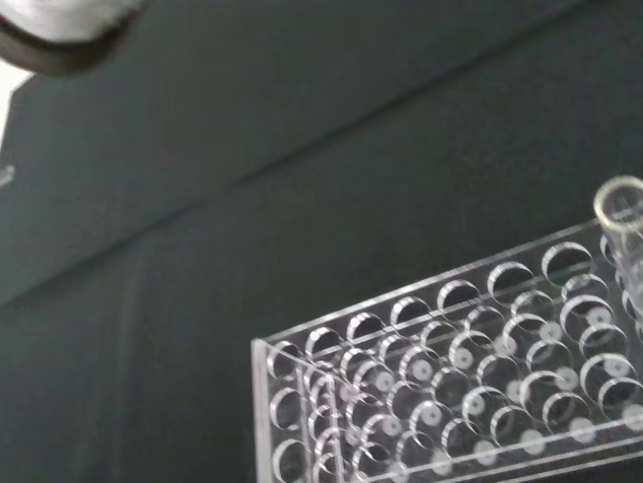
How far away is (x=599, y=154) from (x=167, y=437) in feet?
1.072

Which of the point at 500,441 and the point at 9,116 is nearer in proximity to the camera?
the point at 500,441

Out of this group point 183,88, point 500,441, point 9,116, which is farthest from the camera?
point 9,116

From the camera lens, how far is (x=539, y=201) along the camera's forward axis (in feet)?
1.150

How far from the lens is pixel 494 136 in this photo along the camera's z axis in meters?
0.384

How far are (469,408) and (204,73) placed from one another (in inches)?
16.31

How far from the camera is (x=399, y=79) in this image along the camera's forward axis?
0.449m

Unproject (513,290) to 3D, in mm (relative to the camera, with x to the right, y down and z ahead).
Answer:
(103, 26, 332)

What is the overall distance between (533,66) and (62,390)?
0.433 metres

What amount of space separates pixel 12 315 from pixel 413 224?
420 mm

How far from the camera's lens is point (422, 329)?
1.143ft

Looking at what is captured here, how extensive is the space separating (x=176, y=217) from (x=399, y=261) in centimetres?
22.3

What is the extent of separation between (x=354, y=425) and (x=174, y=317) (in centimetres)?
18.9

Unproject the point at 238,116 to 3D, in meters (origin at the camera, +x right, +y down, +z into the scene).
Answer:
(-0.071, -0.108, 0.536)

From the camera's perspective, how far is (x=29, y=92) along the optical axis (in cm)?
79.2

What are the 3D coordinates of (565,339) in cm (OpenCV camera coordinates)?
(12.0, 4.8, 30.8)

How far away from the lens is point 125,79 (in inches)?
26.51

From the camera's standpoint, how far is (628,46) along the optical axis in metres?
0.359

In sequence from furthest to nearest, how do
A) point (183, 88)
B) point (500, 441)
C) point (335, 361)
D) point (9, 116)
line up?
point (9, 116) > point (183, 88) > point (335, 361) > point (500, 441)

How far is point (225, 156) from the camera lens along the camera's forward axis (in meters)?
0.524

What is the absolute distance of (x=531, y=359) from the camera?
0.312m

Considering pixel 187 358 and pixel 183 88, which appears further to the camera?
pixel 183 88

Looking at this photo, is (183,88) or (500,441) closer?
(500,441)
